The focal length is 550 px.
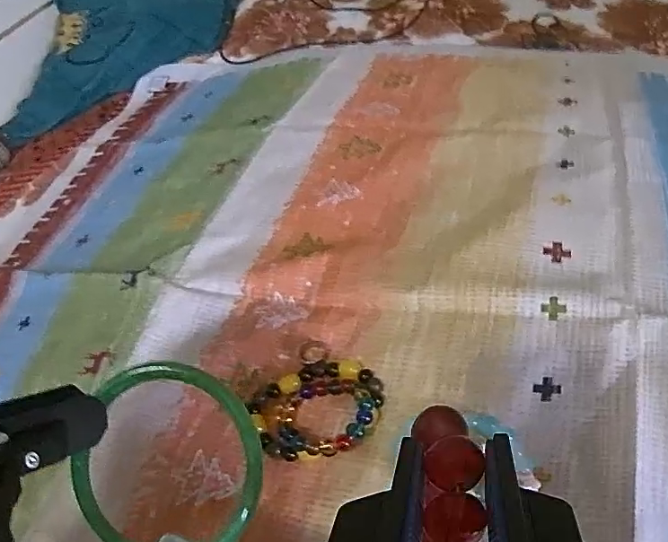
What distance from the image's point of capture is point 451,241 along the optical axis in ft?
1.307

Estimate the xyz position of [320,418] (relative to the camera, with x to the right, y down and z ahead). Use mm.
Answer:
(-9, 88, 325)

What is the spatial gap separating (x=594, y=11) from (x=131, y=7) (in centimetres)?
76.2

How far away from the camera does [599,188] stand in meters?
0.402

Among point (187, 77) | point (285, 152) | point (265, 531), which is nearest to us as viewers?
point (265, 531)

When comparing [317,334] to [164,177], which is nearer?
[317,334]

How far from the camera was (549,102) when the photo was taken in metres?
0.516

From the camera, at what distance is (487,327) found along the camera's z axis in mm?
335

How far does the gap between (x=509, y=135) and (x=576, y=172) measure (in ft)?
0.280

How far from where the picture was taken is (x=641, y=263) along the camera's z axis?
33.8 cm

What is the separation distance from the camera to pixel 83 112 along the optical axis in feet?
2.690

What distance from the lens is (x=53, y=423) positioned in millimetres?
160

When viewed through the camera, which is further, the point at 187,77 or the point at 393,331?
the point at 187,77

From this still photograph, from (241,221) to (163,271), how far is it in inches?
3.16

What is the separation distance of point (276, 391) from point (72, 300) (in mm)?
248

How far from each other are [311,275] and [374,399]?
4.92 inches

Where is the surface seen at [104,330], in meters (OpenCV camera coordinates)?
(-0.191, 0.044, 0.427)

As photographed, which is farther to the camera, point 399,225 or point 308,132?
point 308,132

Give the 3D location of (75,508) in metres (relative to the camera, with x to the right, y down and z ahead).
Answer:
(-0.177, 0.144, 0.309)

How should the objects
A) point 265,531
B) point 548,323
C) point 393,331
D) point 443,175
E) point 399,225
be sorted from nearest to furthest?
point 265,531 → point 548,323 → point 393,331 → point 399,225 → point 443,175

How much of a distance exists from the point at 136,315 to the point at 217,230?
0.104 m

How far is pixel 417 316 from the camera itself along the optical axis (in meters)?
0.358

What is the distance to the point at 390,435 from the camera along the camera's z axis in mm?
305
